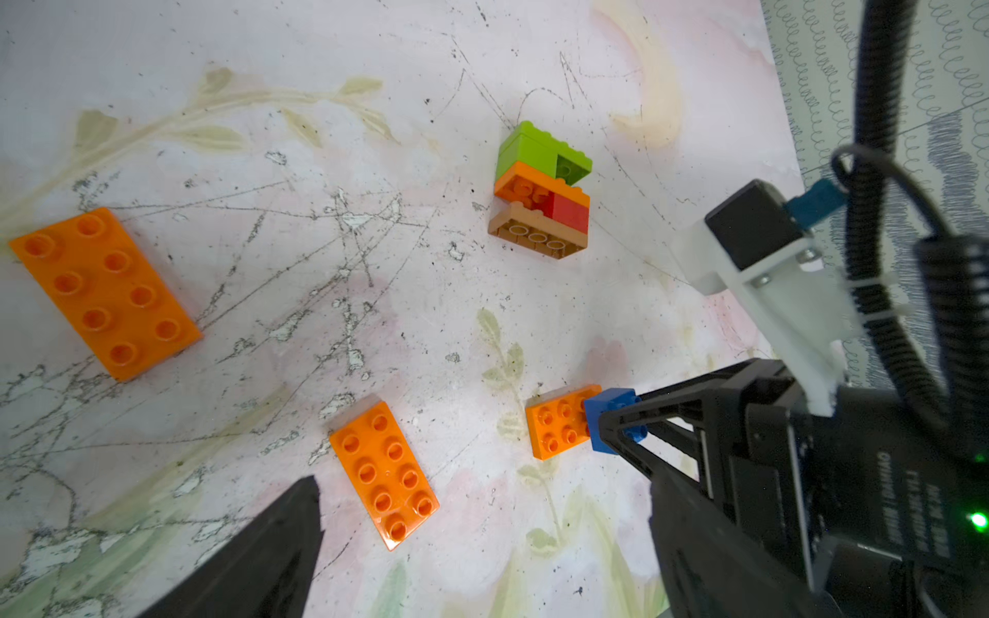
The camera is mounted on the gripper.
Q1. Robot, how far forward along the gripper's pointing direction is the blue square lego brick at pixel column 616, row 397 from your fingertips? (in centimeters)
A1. 11.3

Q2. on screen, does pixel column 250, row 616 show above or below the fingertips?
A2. Below.

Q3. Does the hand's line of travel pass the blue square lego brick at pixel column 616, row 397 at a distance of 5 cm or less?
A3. No.

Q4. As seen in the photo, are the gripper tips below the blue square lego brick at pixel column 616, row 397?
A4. Yes.

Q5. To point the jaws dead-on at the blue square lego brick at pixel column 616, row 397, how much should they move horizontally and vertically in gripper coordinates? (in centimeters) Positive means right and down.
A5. (8.4, 6.7)

